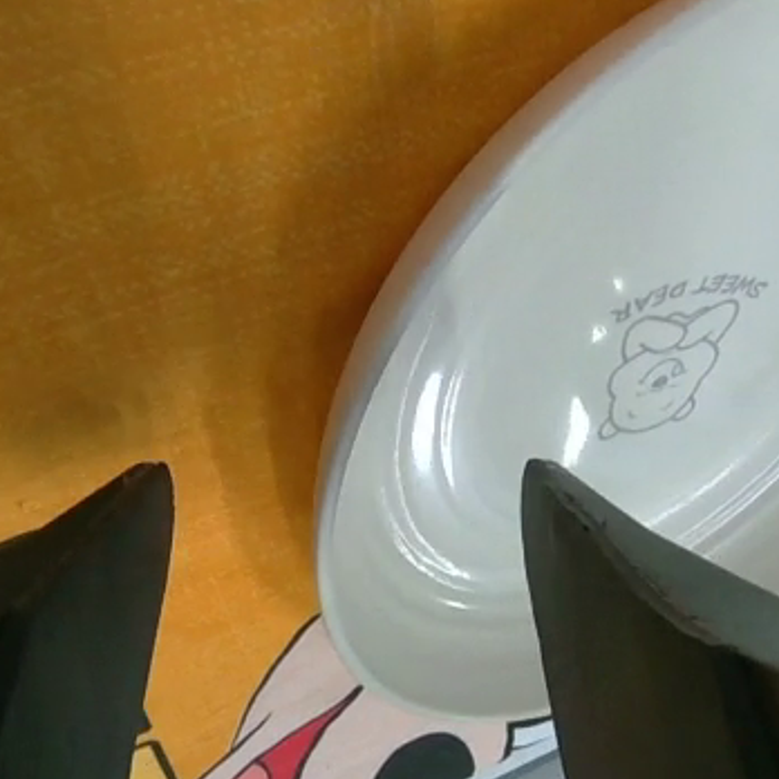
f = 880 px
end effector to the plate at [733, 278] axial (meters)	0.061
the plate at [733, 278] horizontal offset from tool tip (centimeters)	8.7 to the right
